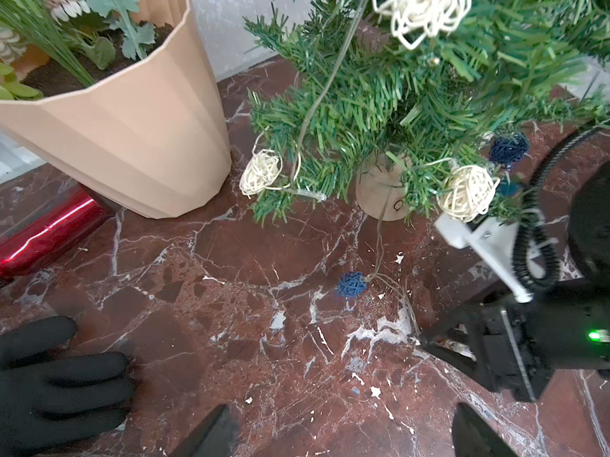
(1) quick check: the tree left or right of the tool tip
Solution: The answer is right.
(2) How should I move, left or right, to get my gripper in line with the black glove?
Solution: It's left for the black glove.
